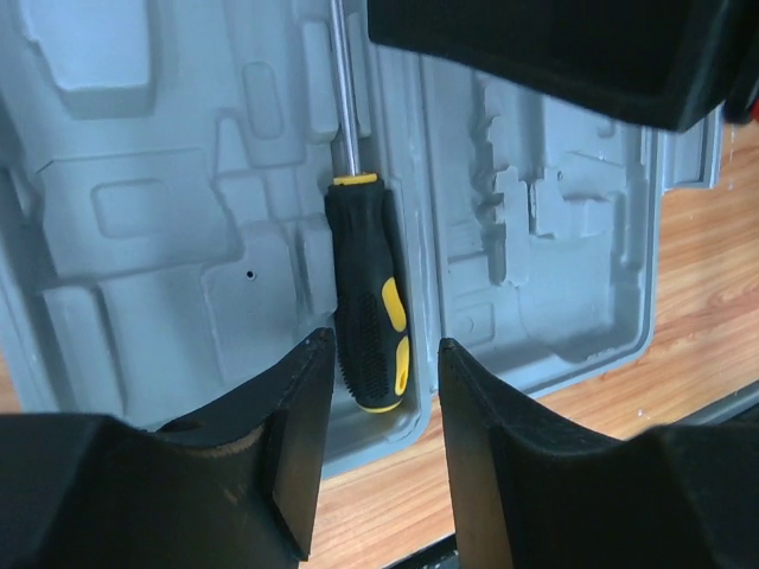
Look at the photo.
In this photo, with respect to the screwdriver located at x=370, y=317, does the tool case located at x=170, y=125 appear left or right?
left
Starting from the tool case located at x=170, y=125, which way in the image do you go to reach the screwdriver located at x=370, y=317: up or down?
down
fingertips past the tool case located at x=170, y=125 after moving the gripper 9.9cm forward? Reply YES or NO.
YES
